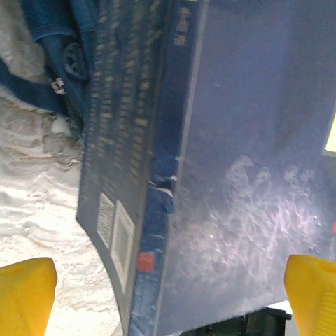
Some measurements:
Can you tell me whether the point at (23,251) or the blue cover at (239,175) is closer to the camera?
It's the blue cover at (239,175).
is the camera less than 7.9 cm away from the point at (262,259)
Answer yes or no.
no
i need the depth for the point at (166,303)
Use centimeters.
Roughly 10.0 cm from the viewpoint.
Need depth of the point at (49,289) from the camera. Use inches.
Roughly 3.5 in from the viewpoint.
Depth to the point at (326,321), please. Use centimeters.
It's roughly 7.1 cm from the lens.
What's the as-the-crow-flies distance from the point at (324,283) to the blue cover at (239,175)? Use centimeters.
Approximately 4.6 cm.
